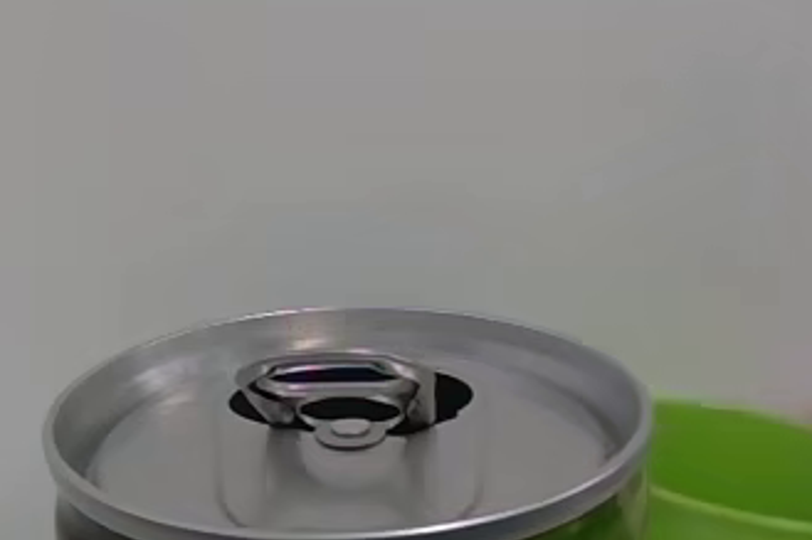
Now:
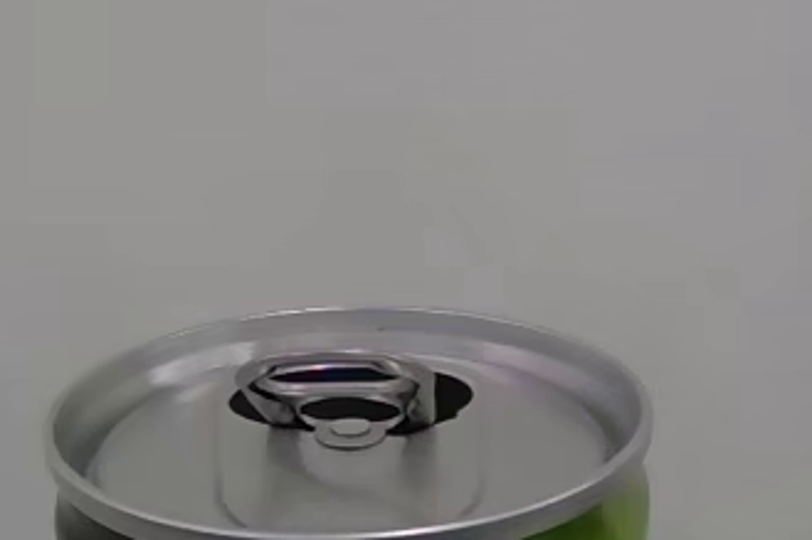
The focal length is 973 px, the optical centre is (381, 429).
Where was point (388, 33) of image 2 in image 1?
out of view
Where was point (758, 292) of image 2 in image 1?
[593, 52]
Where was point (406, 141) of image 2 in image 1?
out of view
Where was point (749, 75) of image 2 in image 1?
out of view
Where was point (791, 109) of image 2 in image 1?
out of view
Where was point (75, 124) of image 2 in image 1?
out of view
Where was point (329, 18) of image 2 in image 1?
out of view
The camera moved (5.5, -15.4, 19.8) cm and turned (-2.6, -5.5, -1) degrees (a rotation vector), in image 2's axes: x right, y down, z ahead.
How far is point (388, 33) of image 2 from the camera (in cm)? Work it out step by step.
Same point in image 1: out of view, so can't triangulate
Estimated depth ≈ 17.4 cm
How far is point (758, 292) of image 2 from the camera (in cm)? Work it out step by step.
Same point in image 1: (593, 52)
Lens distortion: small
Corrected for the turn = (593, 52) rotated by (2.6, 5.5, 1) degrees = (706, -6)
Disparity in y = -6 - 292 = -298 px
Pixels from centre = -6 - 429 = -435 px
Depth = (focal length × move down - pixels from centre × move ahead) / disparity = (973 × (-15.4) - (-435) × 19.8) / (-298) = (-14984.2 - (-8613)) / (-298) = -6371.2 / (-298) = 21.4 cm
